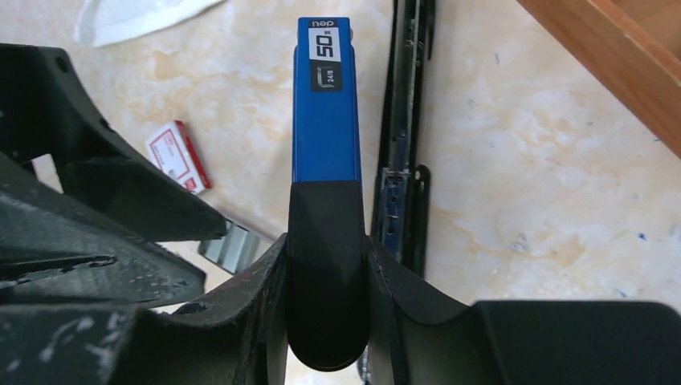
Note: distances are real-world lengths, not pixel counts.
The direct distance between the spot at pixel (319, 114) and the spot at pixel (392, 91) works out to 94 millimetres.
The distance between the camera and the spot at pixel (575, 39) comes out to 191 millimetres.
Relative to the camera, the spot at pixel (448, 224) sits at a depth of 228 millimetres.
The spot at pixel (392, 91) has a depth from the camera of 215 millimetres.
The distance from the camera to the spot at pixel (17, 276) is 120 millimetres.
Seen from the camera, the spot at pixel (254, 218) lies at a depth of 279 millimetres.
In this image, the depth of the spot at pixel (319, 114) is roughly 137 millimetres.
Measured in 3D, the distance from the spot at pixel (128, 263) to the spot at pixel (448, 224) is 180 millimetres.
